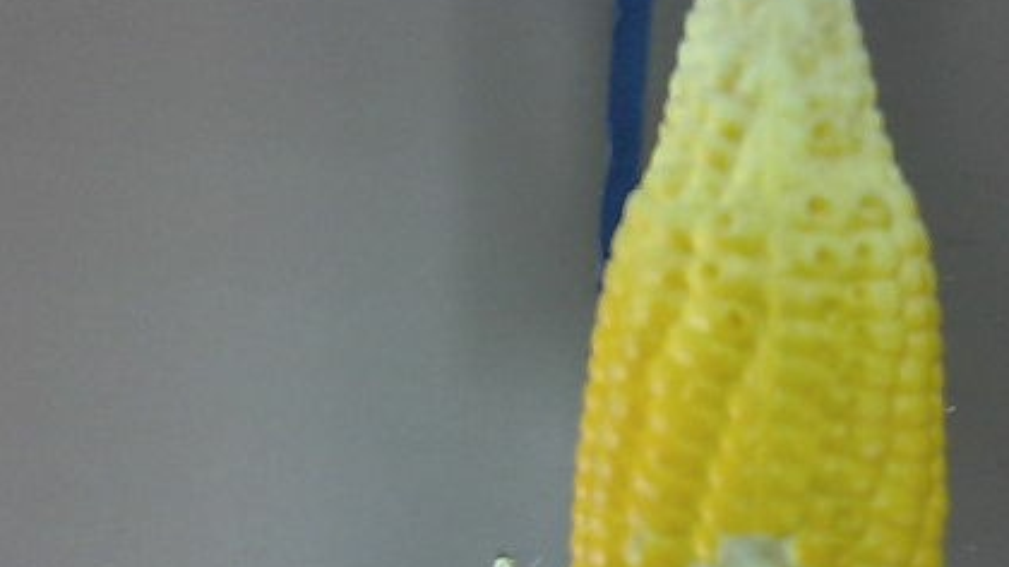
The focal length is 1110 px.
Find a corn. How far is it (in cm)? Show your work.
Location: (760, 515)
Edges: (584, 413), (941, 432)
Span in pixels = √((941 - 584)² + (432 - 413)²) = 358 px
Actual span ≈ 4.1 cm
Depth = focal length · actual span / span in pixels = 1110 · 4.1 / 358 = 12.7 cm
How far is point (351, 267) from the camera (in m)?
0.326
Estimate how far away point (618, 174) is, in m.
0.323
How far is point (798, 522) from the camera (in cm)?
11.7
